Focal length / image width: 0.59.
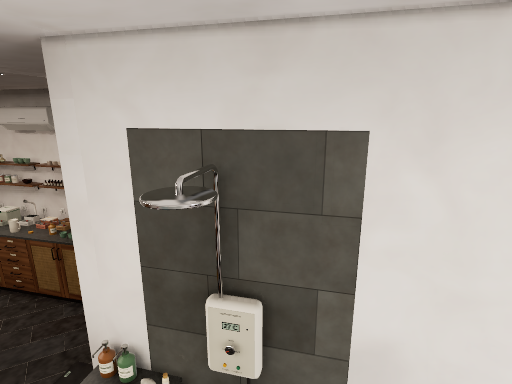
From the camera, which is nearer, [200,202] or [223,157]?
[200,202]

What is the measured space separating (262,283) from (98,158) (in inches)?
34.63

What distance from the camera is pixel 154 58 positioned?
1158mm

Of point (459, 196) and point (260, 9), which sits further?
point (459, 196)

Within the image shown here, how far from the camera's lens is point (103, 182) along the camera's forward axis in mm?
1352

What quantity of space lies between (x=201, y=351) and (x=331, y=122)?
117.8 centimetres

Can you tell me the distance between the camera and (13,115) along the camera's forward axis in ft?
12.628

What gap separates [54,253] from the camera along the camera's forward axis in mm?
3671

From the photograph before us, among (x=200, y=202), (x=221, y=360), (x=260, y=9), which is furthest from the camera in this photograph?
(x=221, y=360)

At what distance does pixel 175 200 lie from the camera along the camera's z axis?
0.833 m

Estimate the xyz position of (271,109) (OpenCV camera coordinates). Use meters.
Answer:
(0.055, -0.294, 1.098)

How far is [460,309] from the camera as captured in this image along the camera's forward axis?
110.4 cm

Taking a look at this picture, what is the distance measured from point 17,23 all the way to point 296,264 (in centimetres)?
132.3

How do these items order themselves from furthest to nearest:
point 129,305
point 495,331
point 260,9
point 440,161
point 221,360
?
point 129,305
point 221,360
point 495,331
point 440,161
point 260,9

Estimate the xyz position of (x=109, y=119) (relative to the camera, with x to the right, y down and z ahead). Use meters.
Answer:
(-0.603, -0.298, 1.268)

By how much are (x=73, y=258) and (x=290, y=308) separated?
3.295 m

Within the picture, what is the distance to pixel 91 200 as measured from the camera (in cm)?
139.1

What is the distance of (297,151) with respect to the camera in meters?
1.110

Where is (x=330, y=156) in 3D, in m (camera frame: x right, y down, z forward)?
(0.262, -0.125, 1.085)

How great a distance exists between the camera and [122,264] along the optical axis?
4.715 ft

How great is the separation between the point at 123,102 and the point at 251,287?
917 mm

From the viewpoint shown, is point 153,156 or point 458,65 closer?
point 458,65

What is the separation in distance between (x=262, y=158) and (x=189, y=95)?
36.4 centimetres
